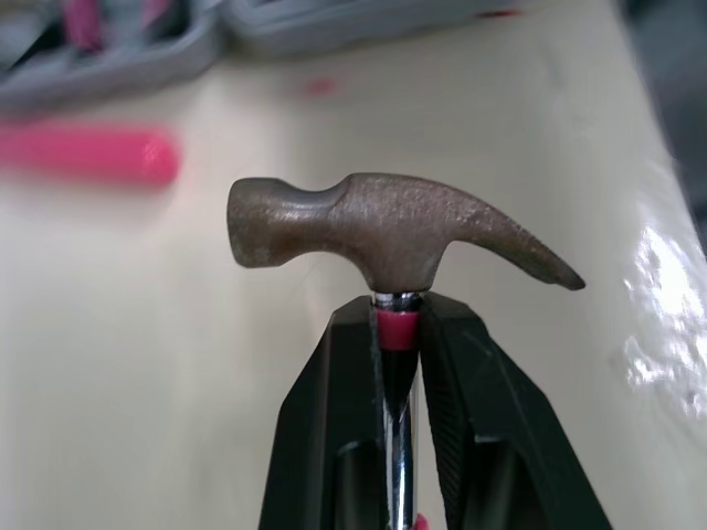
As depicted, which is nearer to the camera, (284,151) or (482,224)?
(482,224)

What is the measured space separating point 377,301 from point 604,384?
0.101 meters

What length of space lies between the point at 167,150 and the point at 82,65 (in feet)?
0.153

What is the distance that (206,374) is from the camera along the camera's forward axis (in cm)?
15.0

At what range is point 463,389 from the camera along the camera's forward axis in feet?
0.215

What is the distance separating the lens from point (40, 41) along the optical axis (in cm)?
16.1

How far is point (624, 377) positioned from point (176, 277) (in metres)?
0.160

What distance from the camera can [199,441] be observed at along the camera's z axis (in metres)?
0.147

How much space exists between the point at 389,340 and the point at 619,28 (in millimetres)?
164

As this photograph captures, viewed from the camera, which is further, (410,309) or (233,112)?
(233,112)

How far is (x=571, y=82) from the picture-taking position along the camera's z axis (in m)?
0.163

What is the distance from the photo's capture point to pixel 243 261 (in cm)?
9.2

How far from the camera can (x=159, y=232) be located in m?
0.159

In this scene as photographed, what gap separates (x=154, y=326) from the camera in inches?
6.07

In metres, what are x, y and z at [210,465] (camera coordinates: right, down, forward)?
(-0.049, 0.066, 0.145)

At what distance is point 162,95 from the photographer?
6.54 inches

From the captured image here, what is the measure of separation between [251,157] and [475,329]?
11.5 cm

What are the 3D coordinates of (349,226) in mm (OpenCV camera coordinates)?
(-1, -8, 88)

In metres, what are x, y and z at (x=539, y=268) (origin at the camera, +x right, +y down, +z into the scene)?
(0.038, 0.000, 0.090)

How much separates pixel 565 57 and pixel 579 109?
2.2 centimetres

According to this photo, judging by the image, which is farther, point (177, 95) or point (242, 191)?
point (177, 95)
